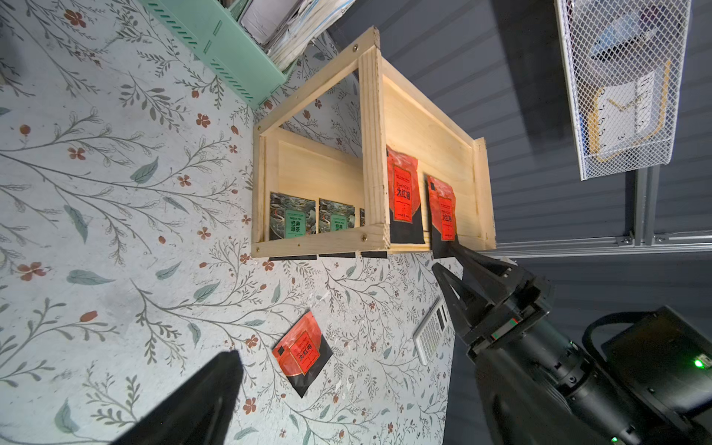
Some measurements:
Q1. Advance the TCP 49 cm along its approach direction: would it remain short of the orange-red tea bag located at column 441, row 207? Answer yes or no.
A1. no

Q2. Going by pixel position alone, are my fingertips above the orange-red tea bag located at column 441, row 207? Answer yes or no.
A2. No.

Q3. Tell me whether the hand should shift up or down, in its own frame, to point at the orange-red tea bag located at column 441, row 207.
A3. Shift down.

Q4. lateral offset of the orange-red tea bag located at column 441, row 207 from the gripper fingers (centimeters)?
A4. 10.2 cm right or so.

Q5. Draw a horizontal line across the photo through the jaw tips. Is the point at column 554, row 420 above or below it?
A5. In the photo, the point at column 554, row 420 is below the jaw tips.

